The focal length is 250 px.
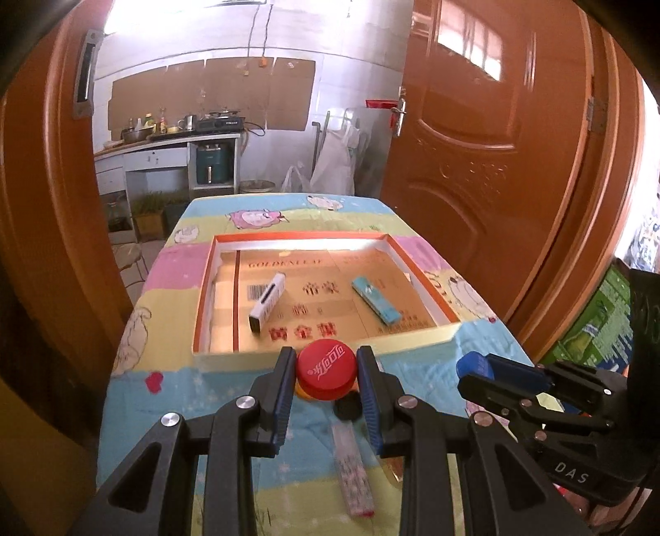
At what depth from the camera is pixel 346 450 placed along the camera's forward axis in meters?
0.166

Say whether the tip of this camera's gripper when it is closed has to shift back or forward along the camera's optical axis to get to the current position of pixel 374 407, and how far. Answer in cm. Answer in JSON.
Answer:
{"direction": "back", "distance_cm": 5.2}

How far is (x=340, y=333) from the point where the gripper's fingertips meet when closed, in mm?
156

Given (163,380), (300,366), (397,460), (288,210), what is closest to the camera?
(300,366)

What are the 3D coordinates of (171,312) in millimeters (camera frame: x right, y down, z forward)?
(-190, 29, 266)

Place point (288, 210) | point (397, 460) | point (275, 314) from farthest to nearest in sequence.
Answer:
1. point (288, 210)
2. point (275, 314)
3. point (397, 460)

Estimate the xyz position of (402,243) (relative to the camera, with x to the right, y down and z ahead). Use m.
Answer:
(0.153, -0.092, 0.501)

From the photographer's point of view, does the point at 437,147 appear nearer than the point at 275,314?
No

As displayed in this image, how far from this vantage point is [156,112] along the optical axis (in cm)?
131.3

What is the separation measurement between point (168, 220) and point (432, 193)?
1.714 metres

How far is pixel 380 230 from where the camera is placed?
1.759 ft

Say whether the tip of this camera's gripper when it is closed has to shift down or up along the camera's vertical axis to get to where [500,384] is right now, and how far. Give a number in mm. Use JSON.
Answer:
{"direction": "down", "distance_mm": 22}

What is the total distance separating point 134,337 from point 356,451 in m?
0.257

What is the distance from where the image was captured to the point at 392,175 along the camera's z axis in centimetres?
104.0

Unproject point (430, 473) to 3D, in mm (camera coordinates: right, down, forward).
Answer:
(26, 47, 47)

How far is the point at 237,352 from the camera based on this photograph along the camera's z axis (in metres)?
0.207

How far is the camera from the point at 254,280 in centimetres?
33.3

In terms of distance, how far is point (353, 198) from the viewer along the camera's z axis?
2.287 feet

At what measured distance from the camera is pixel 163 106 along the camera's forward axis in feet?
4.289

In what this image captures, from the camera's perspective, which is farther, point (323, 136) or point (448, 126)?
point (323, 136)

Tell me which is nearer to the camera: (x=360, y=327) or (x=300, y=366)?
(x=300, y=366)

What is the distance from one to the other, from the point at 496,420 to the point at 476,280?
2.397 feet

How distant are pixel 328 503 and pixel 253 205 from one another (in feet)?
1.909

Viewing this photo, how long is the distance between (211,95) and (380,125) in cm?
135.4

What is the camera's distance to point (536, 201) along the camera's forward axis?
434mm

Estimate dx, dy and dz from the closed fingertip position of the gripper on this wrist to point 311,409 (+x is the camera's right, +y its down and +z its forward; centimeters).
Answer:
(-1.4, 7.3, 7.8)

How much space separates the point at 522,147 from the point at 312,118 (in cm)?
180.8
